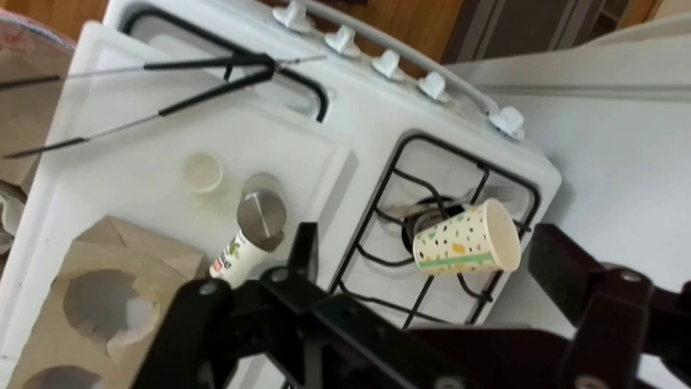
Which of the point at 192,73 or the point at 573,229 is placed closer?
the point at 192,73

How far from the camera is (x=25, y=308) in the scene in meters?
0.436

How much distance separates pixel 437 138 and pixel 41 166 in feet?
1.465

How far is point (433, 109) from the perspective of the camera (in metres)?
0.527

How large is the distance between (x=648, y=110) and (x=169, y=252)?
61.5 centimetres

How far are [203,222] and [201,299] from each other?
368mm

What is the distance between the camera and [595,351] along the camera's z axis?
0.077 m

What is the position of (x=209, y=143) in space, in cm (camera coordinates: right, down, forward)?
(-15.2, -5.7, 43.1)

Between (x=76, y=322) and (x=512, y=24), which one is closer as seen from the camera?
(x=76, y=322)

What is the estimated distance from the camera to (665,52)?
521mm

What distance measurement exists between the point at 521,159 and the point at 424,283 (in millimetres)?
220

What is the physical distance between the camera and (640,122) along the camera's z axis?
52.4 cm

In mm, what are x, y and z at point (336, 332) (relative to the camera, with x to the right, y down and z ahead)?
(-3, 29, 85)

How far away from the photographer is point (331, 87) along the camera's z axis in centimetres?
47.9

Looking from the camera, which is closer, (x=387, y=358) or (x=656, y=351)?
(x=387, y=358)

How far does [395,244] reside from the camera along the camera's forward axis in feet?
1.814

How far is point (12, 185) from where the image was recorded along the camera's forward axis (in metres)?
0.512
